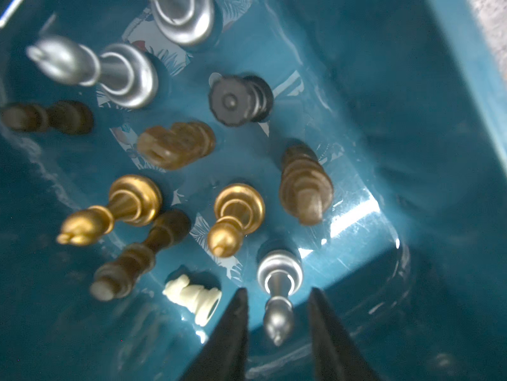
Question: How far does the dark teal storage box near [435, 256] sit to either side of the jaws, in centimetres? Tell me briefly.
Answer: Maybe 6.9 cm to the right.

Question: how much do we shift the wrist sideways to center the fingers on the silver pawn near [120, 69]
Use centimetres. Tell me briefly.
Answer: 6.3 cm to the left.

Question: How far forward of the tool tip is the dark teal storage box near [435, 256], along the tool axis, in centimetres? Tell me briefly.
Answer: The dark teal storage box near [435, 256]: 0.8 cm.

